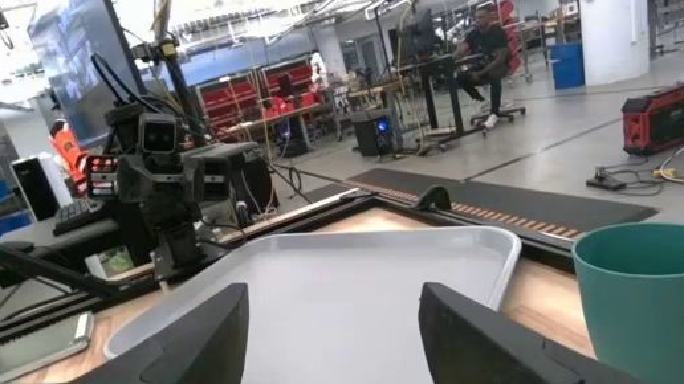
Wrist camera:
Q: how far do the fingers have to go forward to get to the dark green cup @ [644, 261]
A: 16.7 centimeters
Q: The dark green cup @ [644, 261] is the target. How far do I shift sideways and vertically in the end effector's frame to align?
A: right: 22.8 centimeters / down: 6.8 centimeters
